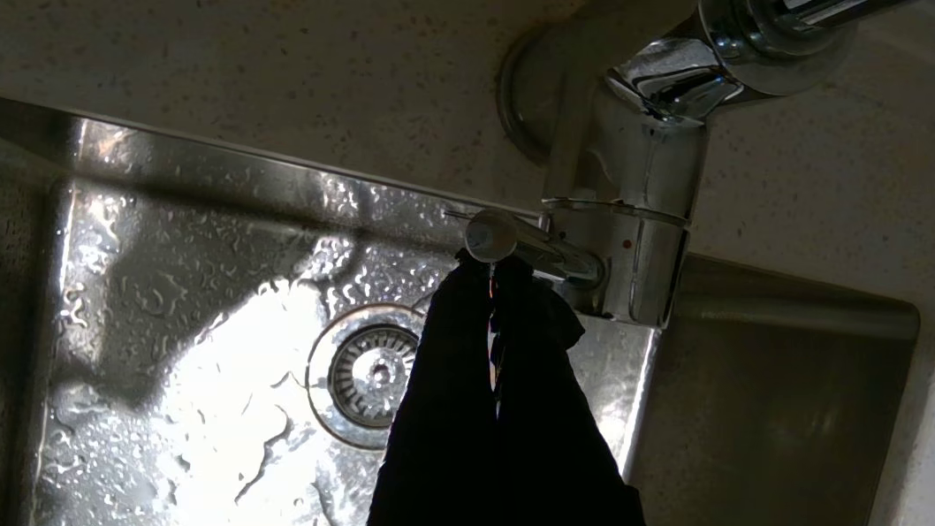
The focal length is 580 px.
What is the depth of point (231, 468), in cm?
41.8
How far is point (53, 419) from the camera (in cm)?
37.5
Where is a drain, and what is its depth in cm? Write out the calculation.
Location: (361, 363)
Edges: (338, 437), (378, 304)
Apparent span = √((378 - 338)² + (437 - 304)²) = 139 px
True span ≈ 10.6 cm
Depth = focal length × true span / apparent span = 580 × 10.6 / 139 = 44.2 cm
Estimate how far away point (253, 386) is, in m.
0.411
